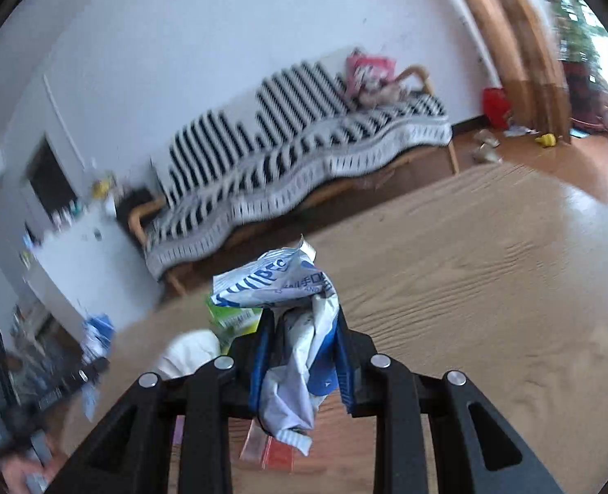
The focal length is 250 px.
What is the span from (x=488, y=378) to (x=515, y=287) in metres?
0.102

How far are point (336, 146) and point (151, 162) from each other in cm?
133.2

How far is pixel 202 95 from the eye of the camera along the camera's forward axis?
1397 mm

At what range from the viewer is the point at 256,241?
1667mm

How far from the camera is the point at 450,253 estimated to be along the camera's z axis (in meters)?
0.269

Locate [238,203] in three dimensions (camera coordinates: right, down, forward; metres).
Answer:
(-0.276, -0.183, 1.026)

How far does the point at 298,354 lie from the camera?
8.8 cm

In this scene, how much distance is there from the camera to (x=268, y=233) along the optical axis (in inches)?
66.38

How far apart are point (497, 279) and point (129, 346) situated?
68.2cm

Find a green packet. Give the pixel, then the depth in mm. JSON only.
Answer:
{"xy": [230, 318], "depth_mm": 271}

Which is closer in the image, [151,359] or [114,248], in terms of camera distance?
[151,359]

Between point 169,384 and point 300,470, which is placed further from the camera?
point 300,470

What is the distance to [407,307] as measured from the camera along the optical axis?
24.4 centimetres

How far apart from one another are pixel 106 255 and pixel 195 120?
1087mm

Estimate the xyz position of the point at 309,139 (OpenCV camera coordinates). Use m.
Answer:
(0.026, -0.492, 1.080)

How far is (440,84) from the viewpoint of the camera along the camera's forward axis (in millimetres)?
1459

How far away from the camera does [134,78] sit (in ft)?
4.041

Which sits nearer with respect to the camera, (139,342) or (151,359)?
(151,359)

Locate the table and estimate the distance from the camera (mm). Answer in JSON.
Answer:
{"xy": [464, 293], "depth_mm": 218}

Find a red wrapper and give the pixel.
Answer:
(276, 453)
